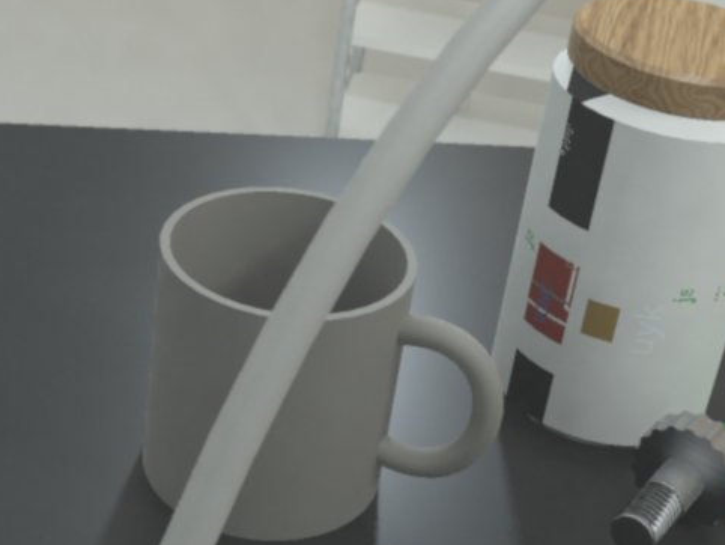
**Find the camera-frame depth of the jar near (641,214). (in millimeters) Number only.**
511

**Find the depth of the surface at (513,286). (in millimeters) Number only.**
564

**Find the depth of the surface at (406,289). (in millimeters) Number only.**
477

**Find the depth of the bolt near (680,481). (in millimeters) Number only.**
510

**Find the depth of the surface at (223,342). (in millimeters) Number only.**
462

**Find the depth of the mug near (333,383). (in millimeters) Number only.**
470

